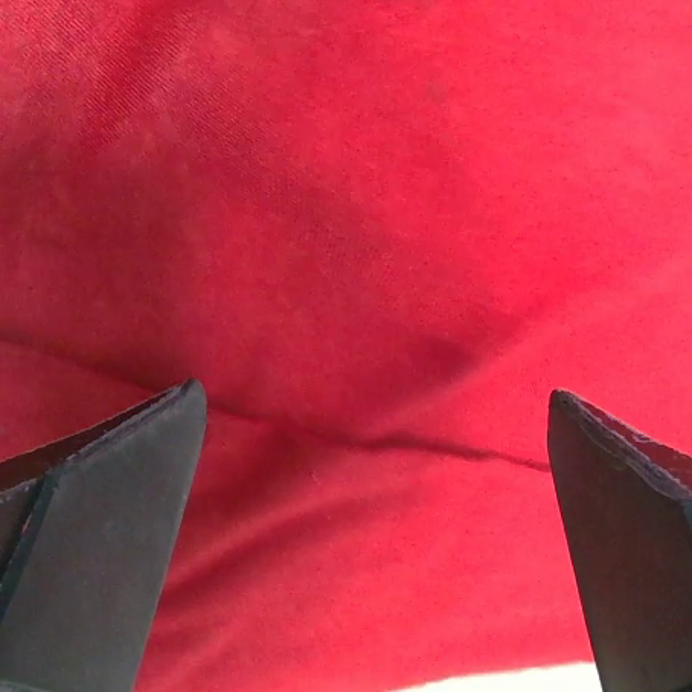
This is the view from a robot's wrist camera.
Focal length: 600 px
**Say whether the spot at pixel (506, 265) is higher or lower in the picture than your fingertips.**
higher

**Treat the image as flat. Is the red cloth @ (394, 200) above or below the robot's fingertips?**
above

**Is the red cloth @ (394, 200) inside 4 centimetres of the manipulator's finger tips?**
no

